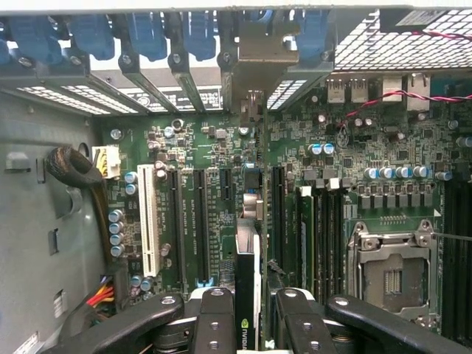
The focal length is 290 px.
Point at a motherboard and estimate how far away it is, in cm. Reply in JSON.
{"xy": [355, 202], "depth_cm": 23.6}
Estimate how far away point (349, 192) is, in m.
0.24
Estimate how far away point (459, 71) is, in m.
0.20
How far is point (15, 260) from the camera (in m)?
0.14
